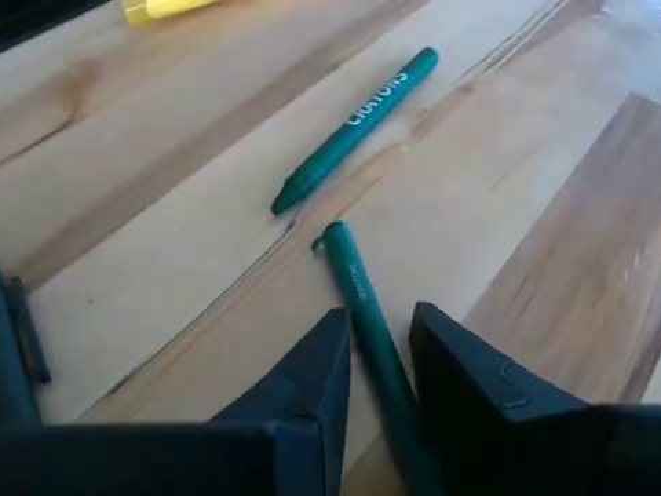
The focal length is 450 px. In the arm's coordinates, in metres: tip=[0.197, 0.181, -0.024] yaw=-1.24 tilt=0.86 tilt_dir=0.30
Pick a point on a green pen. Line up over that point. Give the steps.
Green pen: pixel (368, 331)
Where the gripper would land: (379, 324)
Gap right in the picture ≈ -0.004 m
Gap up in the picture ≈ -0.006 m
Picture right, in the arm's axes = (cos(yaw), sin(yaw)) = (cos(-1.24), sin(-1.24)) = (0.325, -0.946)
Picture up, in the arm's axes = (-sin(yaw), cos(yaw)) = (0.946, 0.325)
Move = gap right × picture right + gap up × picture up = -0.004 × (0.325, -0.946) + (-0.006) × (0.946, 0.325) = (-0.007, 0.002) m
Goal = tip + move = (0.197, 0.181) + (-0.007, 0.002) = (0.190, 0.183) m
Distance to move = √((-0.007)² + 0.002²) = 0.007 m
Lined up already (within 0.02 m)? 0.007 < 0.02, so yes
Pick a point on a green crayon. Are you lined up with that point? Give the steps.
Green crayon: pixel (355, 127)
Where the gripper would land: (379, 324)
Gap right in the picture ≈ -0.006 m
Gap up in the picture ≈ 0.050 m
Picture right, in the arm's axes = (cos(yaw), sin(yaw)) = (cos(-1.24), sin(-1.24)) = (0.325, -0.946)
Picture up, in the arm's axes = (-sin(yaw), cos(yaw)) = (0.946, 0.325)
Move = gap right × picture right + gap up × picture up = -0.006 × (0.325, -0.946) + 0.050 × (0.946, 0.325) = (0.045, 0.022) m
Goal = tip + move = (0.197, 0.181) + (0.045, 0.022) = (0.242, 0.203) m
Distance to move = √(0.045² + 0.022²) = 0.050 m
Lined up (within 0.02 m)? 0.050 ≥ 0.02, so no
